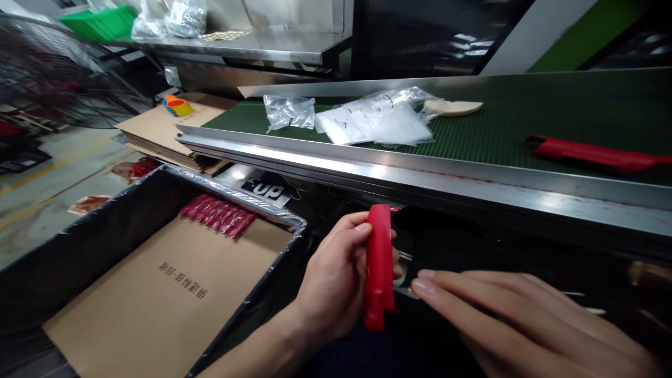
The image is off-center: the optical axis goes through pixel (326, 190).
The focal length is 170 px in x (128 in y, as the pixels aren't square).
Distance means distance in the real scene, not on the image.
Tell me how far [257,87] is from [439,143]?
72.4 centimetres

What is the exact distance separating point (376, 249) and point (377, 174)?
16.4cm

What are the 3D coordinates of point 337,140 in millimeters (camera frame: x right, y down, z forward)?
(23, -134, 337)

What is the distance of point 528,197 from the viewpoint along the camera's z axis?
7.93 inches

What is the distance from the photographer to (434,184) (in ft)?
0.777

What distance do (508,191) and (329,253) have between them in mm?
249

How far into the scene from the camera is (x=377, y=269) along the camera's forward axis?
0.452 feet

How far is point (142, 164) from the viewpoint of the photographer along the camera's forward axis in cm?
105.7

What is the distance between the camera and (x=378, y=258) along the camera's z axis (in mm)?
141

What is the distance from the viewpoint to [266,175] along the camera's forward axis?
0.654 meters

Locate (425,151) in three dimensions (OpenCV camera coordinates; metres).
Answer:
(0.172, -0.089, 0.289)

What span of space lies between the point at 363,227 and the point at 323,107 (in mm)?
460

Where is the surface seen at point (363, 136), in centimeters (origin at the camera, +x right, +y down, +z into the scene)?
(7.3, -13.8, 32.3)

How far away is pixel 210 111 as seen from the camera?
78.4 cm

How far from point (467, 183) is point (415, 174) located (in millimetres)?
66

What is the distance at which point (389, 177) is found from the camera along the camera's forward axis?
0.260m

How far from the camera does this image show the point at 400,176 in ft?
0.840
